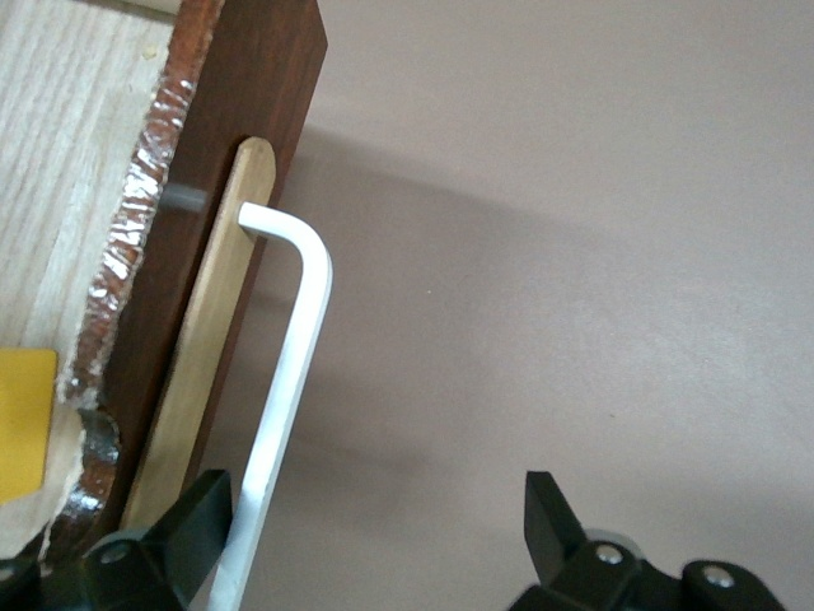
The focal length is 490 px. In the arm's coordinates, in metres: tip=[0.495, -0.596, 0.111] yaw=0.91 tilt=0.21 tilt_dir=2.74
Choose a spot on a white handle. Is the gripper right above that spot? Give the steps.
White handle: at (263, 222)
Spot straight below the gripper: (405, 442)
Offset right in the picture ≈ -0.031 m
Offset up in the picture ≈ 0.087 m
Picture right, in the arm's axes = (cos(yaw), sin(yaw)) = (cos(0.91), sin(0.91)) = (0.614, 0.790)
Picture up, in the arm's axes = (-sin(yaw), cos(yaw)) = (-0.790, 0.614)
Move = offset right × picture right + offset up × picture up = -0.031 × (0.614, 0.790) + 0.087 × (-0.790, 0.614) = (-0.088, 0.029) m
Goal = tip + move = (0.495, -0.596) + (-0.088, 0.029) = (0.407, -0.567) m
Distance to move = √((-0.088)² + 0.029²) = 0.093 m
Lined up (within 0.02 m)? 0.093 ≥ 0.02, so no
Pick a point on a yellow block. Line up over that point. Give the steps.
Yellow block: at (27, 369)
Spot straight below the gripper: (405, 442)
Offset right in the picture ≈ -0.125 m
Offset up in the picture ≈ 0.043 m
Picture right, in the arm's axes = (cos(yaw), sin(yaw)) = (cos(0.91), sin(0.91)) = (0.614, 0.790)
Picture up, in the arm's axes = (-sin(yaw), cos(yaw)) = (-0.790, 0.614)
Move = offset right × picture right + offset up × picture up = -0.125 × (0.614, 0.790) + 0.043 × (-0.790, 0.614) = (-0.111, -0.072) m
Goal = tip + move = (0.495, -0.596) + (-0.111, -0.072) = (0.384, -0.668) m
Distance to move = √((-0.111)² + (-0.072)²) = 0.132 m
Already lined up (within 0.02 m)? 0.132 ≥ 0.02, so no
